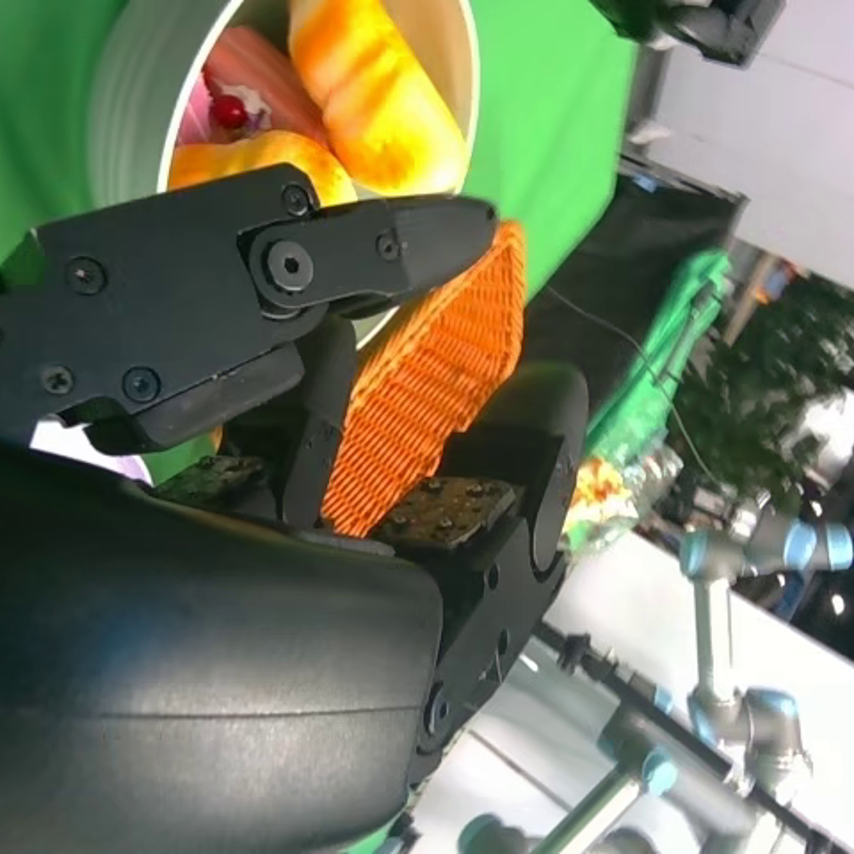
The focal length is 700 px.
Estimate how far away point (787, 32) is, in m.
2.191
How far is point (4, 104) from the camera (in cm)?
25.6
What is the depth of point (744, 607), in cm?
198.7
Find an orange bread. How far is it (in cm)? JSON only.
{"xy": [394, 132], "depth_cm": 26.4}
